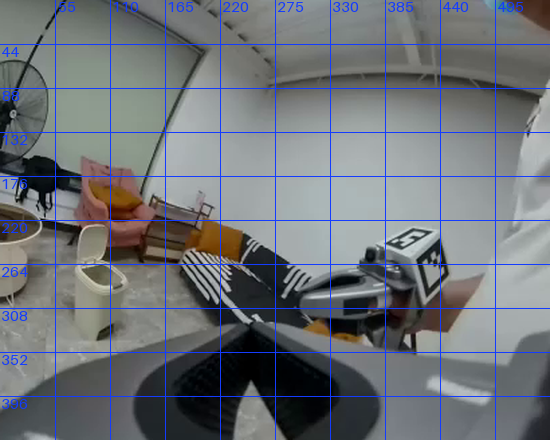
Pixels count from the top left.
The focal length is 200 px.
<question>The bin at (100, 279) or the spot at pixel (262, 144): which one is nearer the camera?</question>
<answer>Out of the bin at (100, 279) and the spot at pixel (262, 144), closest to the camera is the bin at (100, 279).</answer>
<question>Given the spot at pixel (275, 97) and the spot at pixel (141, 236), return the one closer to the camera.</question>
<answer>Of the spot at pixel (275, 97) and the spot at pixel (141, 236), the shallower in depth is the spot at pixel (141, 236).</answer>
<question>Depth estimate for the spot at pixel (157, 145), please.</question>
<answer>The distance from the camera to the spot at pixel (157, 145) is 2.09 m.</answer>
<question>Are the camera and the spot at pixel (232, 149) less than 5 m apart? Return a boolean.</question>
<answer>True</answer>
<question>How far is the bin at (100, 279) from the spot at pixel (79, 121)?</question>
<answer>As the crow flies, the bin at (100, 279) to the spot at pixel (79, 121) is 1.77 m.</answer>
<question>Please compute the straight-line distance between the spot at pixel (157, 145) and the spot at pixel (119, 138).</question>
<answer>Taking depth into account, the spot at pixel (157, 145) and the spot at pixel (119, 138) are 0.45 m apart.</answer>
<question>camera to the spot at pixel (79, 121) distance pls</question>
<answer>The estimated depth of the spot at pixel (79, 121) from the camera is 1.39 m.</answer>
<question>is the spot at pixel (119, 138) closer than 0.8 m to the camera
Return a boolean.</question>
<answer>False</answer>
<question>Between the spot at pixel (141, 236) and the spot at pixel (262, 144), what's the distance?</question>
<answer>Going straight from the spot at pixel (141, 236) to the spot at pixel (262, 144) covers 1.85 m.</answer>
